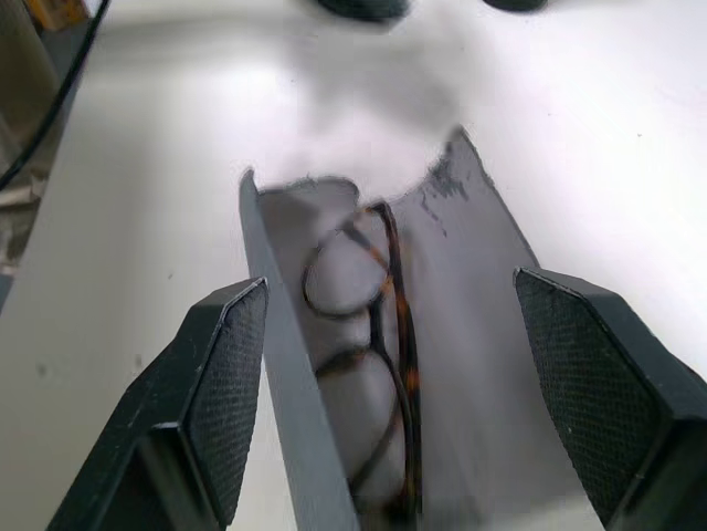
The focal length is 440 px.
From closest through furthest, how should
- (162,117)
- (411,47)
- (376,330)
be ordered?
(376,330) < (162,117) < (411,47)

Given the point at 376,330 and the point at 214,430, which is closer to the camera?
the point at 214,430

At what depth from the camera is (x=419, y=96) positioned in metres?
0.278

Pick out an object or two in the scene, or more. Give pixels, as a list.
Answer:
- glasses (377, 330)

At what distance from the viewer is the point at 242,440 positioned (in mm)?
77

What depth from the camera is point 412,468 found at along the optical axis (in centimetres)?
15.7

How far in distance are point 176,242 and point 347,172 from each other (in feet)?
0.313

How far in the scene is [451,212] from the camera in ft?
0.738

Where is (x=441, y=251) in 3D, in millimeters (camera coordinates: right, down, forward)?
(44, -5, 212)

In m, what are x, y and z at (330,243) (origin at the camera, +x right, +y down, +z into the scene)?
(-0.009, -0.009, 0.211)

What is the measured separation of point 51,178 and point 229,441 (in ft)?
0.723

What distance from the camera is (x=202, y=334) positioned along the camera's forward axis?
7.0 centimetres

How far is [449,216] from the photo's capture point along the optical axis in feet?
0.734

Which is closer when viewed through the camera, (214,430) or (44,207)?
(214,430)

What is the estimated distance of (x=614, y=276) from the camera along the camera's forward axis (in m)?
0.204

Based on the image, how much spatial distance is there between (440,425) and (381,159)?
14.3 cm

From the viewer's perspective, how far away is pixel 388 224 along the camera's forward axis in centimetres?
22.0

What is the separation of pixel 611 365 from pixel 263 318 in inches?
2.66
